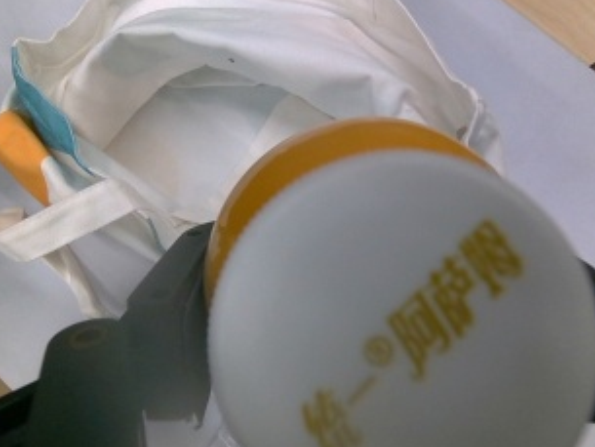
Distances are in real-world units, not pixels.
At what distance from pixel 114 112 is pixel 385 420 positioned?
0.303 m

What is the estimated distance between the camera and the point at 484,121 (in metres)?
0.223

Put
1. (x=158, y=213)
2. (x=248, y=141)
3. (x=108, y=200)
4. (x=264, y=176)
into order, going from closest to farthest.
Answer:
1. (x=264, y=176)
2. (x=108, y=200)
3. (x=158, y=213)
4. (x=248, y=141)

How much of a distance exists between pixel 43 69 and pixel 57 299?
181 millimetres

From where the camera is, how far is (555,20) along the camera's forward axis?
1.123ft

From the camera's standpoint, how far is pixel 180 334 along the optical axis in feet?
0.264

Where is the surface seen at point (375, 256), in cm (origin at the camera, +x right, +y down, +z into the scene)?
(1.2, 0.5, 6.2)

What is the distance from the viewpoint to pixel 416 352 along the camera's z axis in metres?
0.060

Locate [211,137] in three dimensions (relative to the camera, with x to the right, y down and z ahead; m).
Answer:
(-0.069, -0.070, 0.349)

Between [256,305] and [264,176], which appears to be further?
[264,176]

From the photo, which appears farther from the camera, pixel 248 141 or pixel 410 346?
pixel 248 141

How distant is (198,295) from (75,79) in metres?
0.246

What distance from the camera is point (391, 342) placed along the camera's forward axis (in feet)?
0.196

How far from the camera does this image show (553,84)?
1.060ft

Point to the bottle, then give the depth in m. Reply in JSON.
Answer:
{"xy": [395, 311], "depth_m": 0.060}

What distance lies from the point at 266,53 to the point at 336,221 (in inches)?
8.54

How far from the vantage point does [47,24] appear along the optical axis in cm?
37.3

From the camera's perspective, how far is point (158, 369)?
0.266 feet
